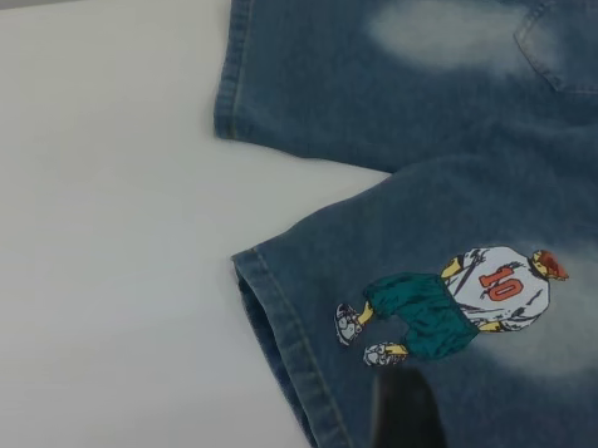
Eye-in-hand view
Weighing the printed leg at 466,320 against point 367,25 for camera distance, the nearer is the printed leg at 466,320.
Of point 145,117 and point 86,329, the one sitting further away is point 145,117.
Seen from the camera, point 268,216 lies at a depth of 547 mm.
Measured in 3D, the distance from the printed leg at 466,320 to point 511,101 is 211 mm.
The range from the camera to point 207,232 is 536 mm.
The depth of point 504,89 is 623 mm.
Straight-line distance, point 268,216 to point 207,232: 45 mm.
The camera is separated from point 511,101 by 614 mm.
